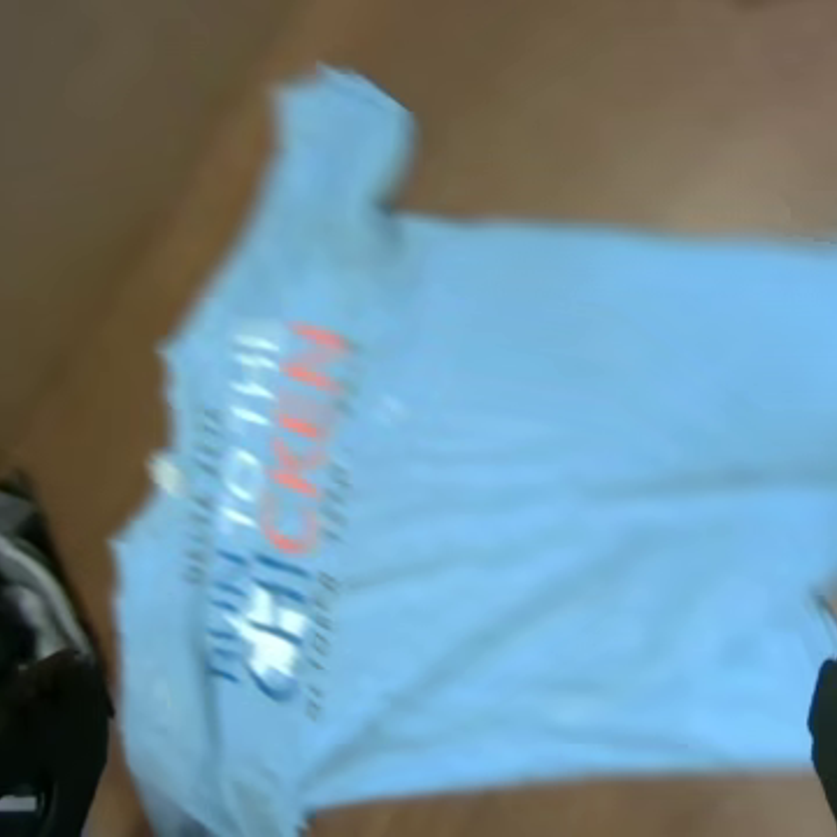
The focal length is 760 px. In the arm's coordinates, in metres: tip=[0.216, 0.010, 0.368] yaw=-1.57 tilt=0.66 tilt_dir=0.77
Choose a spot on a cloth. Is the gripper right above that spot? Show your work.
Cloth: pixel (554, 440)
Spot straight below the gripper: (777, 491)
Error right in the picture ≈ -0.137 m
Error up in the picture ≈ 0.029 m
Picture right, in the arm's axes = (cos(yaw), sin(yaw)) = (cos(-1.57), sin(-1.57)) = (0.001, -1.000)
Picture up, in the arm's axes = (-sin(yaw), cos(yaw)) = (1.000, 0.001)
Move = error right * picture right + error up * picture up = -0.137 * (0.001, -1.000) + 0.029 * (1.000, 0.001) = (0.029, 0.137) m
Target = tip + move = (0.216, 0.010) + (0.029, 0.137) = (0.245, 0.147) m
Distance to move = sqrt(0.029^2 + 0.137^2) = 0.140 m
Lined up (within 0.02 m)? 0.140 >= 0.02, so no
